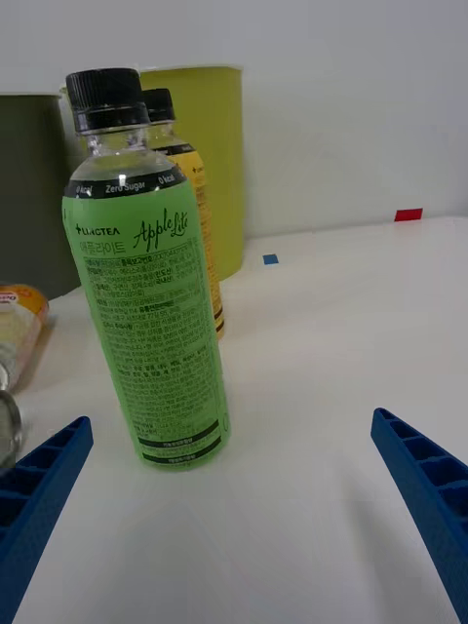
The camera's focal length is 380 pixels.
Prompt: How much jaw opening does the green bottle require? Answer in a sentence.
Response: The physical width of the green bottle comes out to 5.9 cm.

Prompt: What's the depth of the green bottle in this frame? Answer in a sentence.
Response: The distance from the camera to the green bottle comes out to 16.8 cm.

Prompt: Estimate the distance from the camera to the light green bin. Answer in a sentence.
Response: The distance between the lens and the light green bin is 41.0 cm.

